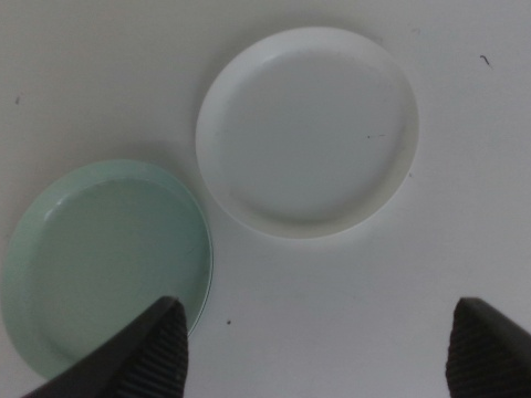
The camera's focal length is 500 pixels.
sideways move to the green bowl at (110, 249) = Left by 17 cm
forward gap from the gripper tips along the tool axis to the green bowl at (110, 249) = 30 cm
